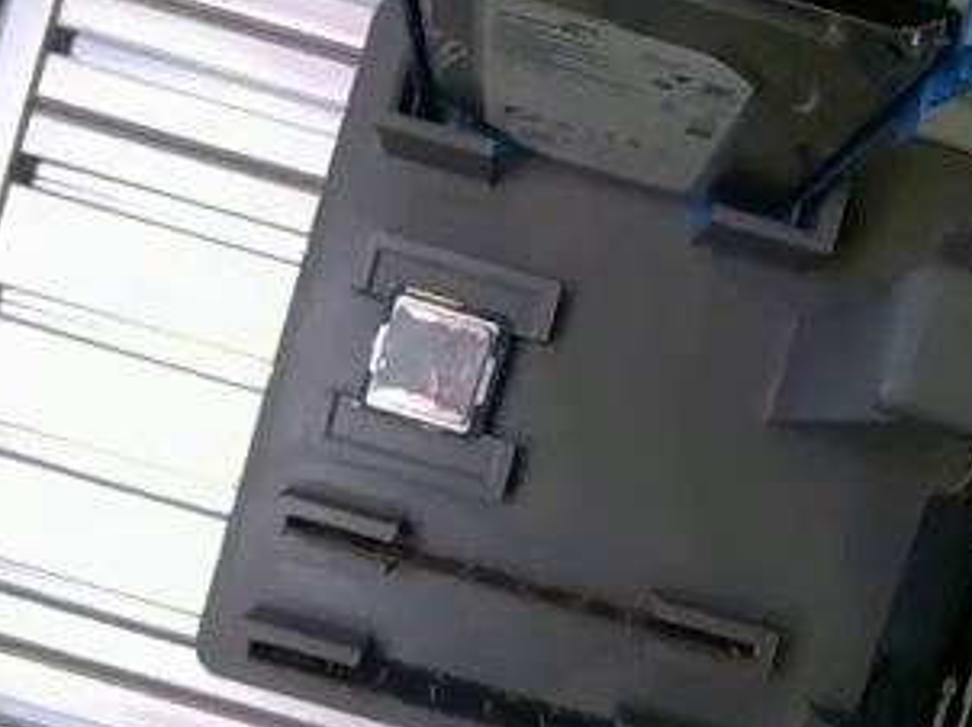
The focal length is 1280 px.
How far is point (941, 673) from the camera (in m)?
0.301
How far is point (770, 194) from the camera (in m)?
0.331
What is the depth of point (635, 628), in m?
0.365
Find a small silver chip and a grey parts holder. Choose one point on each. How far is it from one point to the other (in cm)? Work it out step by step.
Small silver chip: at (436, 352), depth ≈ 35.9 cm
Grey parts holder: at (622, 583), depth ≈ 37.1 cm
Difference across the image ≈ 8.5 cm
Depth difference = 37.1 − 35.9 = 1.2 cm
Distance = √(difference across the image² + depth difference²) = √(8.5² + 1.2²) = 8.6 cm
